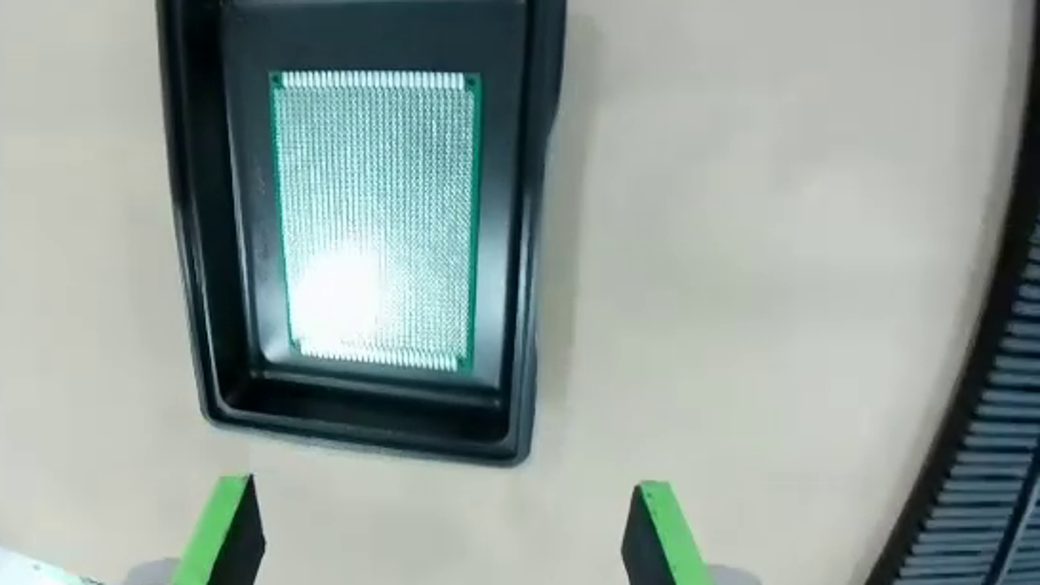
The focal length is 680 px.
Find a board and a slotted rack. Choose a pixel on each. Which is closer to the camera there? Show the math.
Board: pixel (378, 220), depth ≈ 26.1 cm
Slotted rack: pixel (976, 496), depth ≈ 23.3 cm
Depths: 23.3 < 26.1
Closer: slotted rack
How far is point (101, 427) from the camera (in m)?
0.348
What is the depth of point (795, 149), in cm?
21.6
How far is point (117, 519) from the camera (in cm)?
38.1
